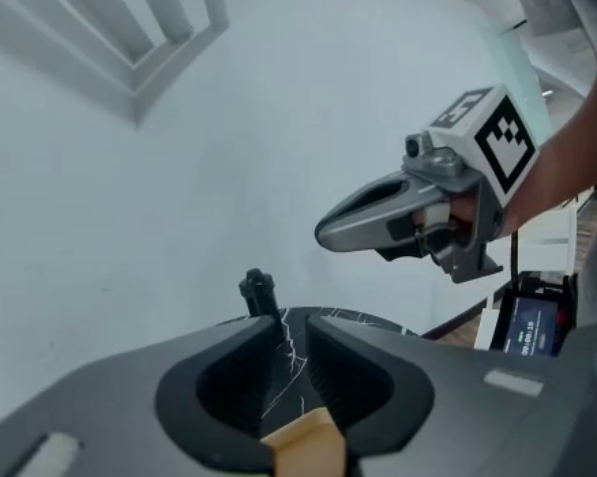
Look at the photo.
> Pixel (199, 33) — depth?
Approximately 67.6 centimetres.
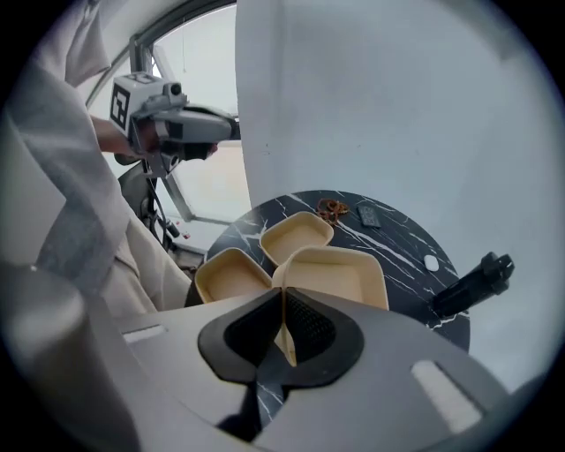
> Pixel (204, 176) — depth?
Approximately 96.8 centimetres.
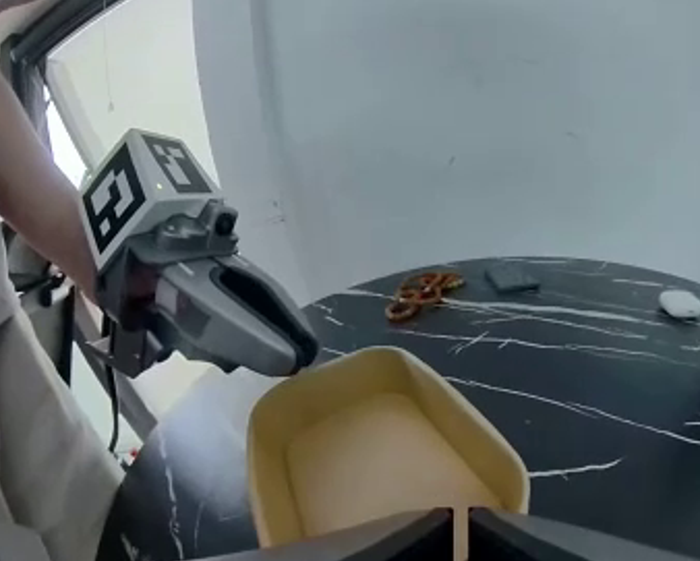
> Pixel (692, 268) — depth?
Approximately 49.1 centimetres.
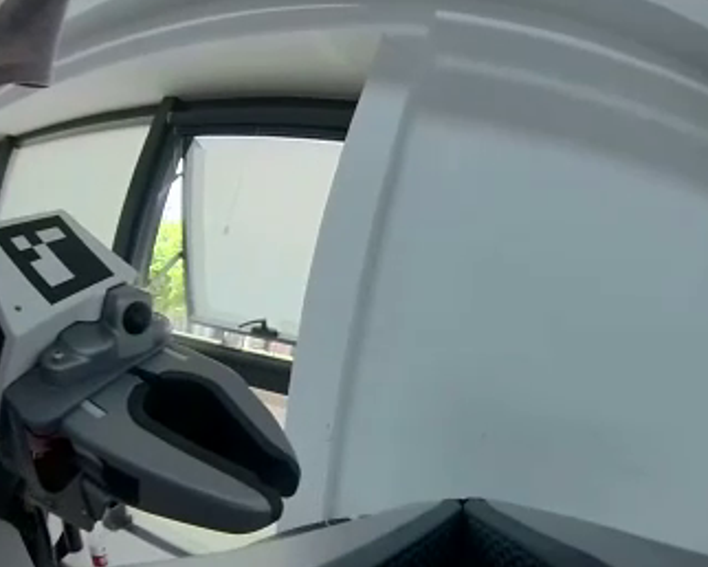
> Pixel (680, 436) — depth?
Approximately 44.9 centimetres.
